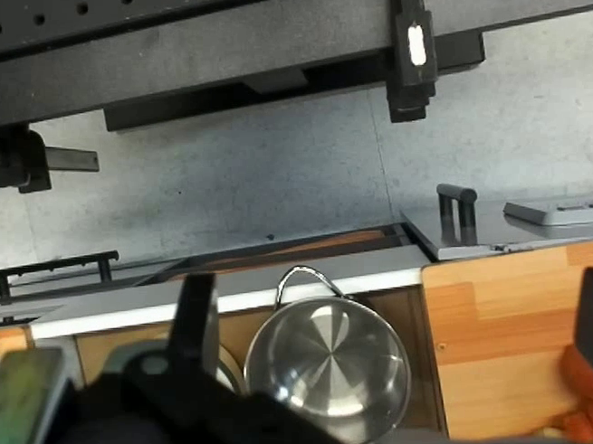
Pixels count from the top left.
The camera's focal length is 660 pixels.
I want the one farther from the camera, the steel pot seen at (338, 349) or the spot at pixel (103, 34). the steel pot seen at (338, 349)
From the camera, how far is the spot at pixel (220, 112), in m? 1.114 m
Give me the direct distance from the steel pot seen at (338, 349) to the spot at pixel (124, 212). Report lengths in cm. 70.3 cm
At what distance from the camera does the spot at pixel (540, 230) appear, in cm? 58.6 cm
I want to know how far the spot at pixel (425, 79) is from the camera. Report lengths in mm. 329 mm
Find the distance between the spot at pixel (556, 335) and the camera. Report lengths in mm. 496 mm
